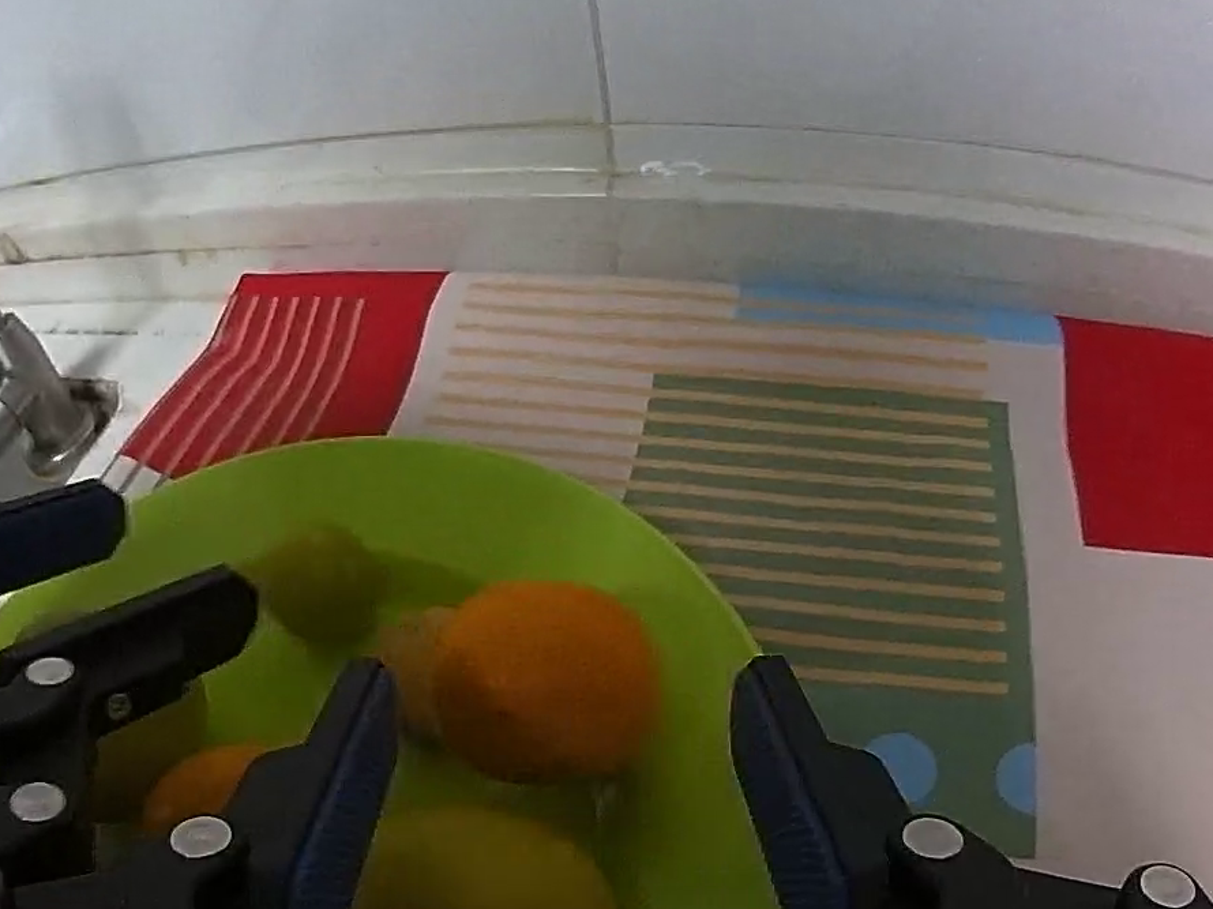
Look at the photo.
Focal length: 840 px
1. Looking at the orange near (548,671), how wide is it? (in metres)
roughly 0.042 m
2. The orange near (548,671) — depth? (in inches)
Maybe 5.6 in.
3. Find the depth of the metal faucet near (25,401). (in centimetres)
That's 27.9 cm.
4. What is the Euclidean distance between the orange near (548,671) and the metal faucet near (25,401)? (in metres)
Roughly 0.255 m.
